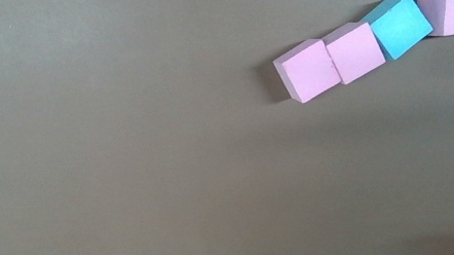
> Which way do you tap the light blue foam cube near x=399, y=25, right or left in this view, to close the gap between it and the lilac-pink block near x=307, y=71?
Left.
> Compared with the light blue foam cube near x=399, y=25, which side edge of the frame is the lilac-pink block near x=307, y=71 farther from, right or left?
Right.
